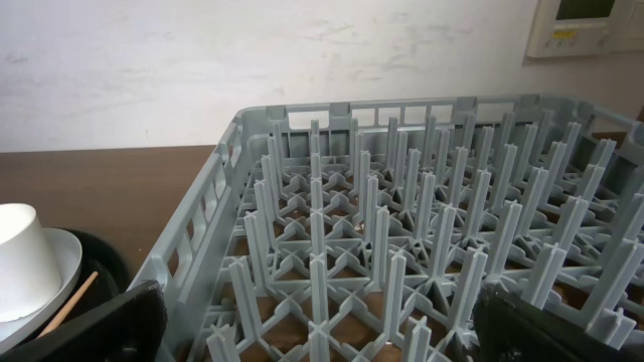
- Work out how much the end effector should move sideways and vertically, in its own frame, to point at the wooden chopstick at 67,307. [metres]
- left by 0.208 m; down by 0.135 m
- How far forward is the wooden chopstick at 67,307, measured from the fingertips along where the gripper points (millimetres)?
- about 126 mm
